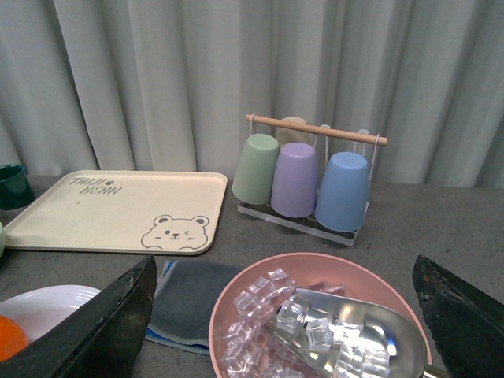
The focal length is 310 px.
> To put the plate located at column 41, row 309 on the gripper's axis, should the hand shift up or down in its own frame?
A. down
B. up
A
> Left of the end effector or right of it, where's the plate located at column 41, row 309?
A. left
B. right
A
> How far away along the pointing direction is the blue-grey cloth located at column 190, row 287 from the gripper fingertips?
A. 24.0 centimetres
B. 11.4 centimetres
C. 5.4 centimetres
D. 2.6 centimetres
A
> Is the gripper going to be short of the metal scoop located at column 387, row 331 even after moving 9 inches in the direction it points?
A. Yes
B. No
B
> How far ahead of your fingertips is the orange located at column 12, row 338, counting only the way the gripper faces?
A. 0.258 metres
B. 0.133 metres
B
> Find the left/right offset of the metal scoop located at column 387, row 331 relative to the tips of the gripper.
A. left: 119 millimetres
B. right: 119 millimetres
B
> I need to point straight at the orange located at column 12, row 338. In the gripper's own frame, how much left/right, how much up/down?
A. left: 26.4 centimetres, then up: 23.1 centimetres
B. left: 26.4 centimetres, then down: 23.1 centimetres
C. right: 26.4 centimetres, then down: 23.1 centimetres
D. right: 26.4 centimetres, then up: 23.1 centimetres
B
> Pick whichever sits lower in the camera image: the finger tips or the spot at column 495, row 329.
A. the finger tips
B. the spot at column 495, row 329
B
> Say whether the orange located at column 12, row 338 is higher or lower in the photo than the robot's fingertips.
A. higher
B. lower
B
